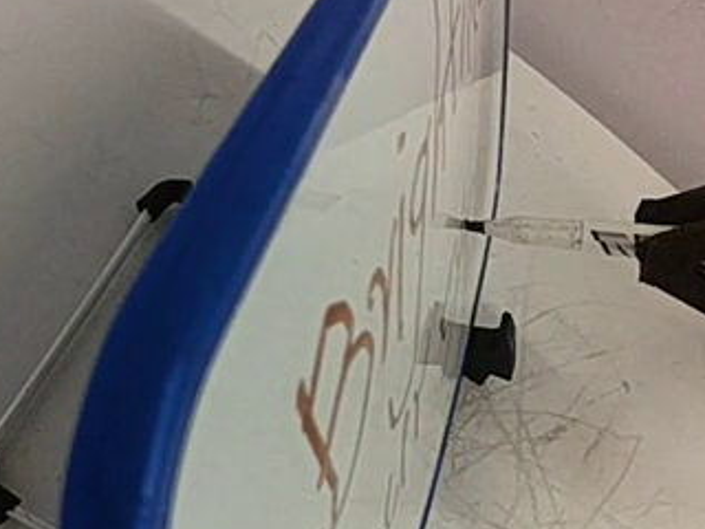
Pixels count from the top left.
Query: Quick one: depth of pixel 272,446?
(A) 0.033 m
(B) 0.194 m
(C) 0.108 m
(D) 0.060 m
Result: (D)
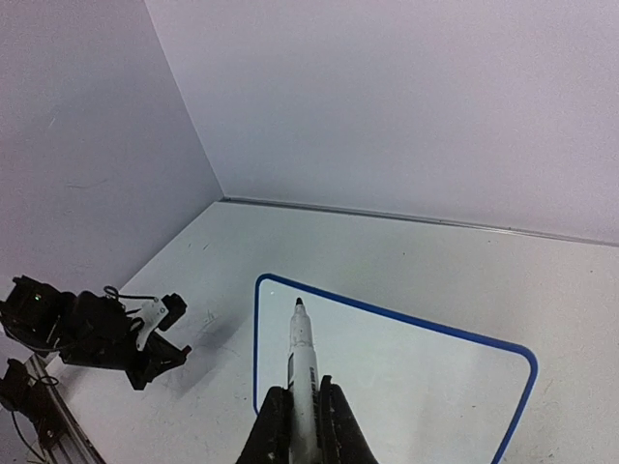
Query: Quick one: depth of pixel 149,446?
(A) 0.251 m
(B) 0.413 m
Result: (B)
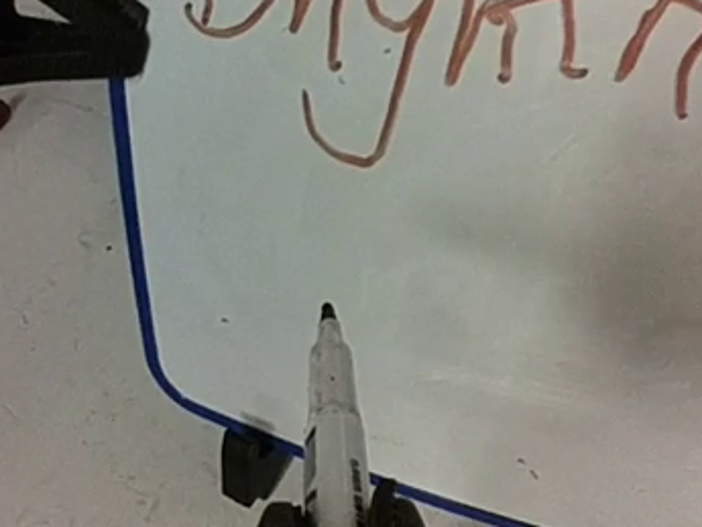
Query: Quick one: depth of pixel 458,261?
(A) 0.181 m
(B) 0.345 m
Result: (A)
